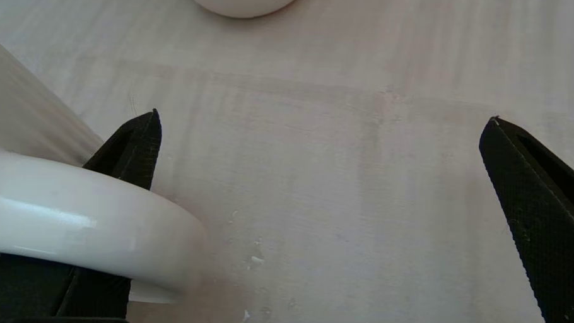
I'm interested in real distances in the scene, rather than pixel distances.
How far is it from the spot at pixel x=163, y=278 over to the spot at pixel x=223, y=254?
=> about 5.3 centimetres
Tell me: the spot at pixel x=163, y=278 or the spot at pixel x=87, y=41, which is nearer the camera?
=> the spot at pixel x=163, y=278
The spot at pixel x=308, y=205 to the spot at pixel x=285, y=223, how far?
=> about 1.0 centimetres
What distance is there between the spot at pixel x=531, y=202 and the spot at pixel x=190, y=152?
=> about 11.8 centimetres
